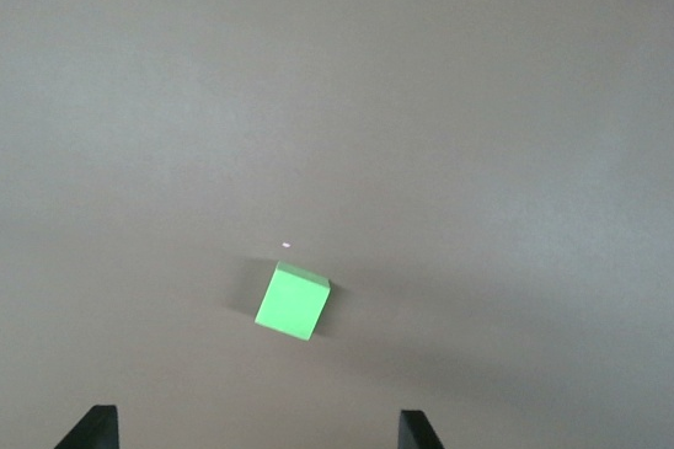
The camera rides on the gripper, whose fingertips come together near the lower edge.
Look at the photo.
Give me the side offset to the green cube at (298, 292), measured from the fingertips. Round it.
right 2 centimetres
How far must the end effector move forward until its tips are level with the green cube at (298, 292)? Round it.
approximately 33 centimetres
